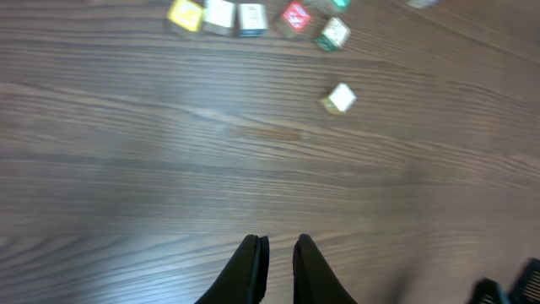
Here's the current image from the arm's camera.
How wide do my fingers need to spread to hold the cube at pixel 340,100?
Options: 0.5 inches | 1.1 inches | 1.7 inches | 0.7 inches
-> 1.7 inches
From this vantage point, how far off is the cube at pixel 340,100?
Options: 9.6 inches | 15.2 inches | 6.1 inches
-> 15.2 inches
